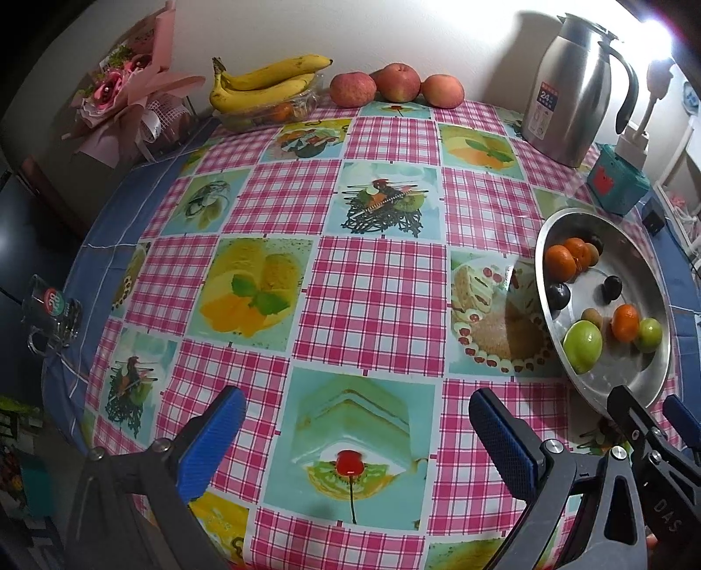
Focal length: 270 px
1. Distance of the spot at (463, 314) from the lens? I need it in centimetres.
Depth: 21.7cm.
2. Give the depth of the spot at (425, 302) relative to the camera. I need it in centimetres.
That's 22.5cm.
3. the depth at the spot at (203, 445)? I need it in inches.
It's 2.7in away.
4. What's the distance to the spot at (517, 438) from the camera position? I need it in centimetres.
6.9cm from the camera.
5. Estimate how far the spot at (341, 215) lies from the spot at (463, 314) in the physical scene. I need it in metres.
It comes to 0.157m.
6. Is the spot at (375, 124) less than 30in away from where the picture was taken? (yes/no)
Yes.
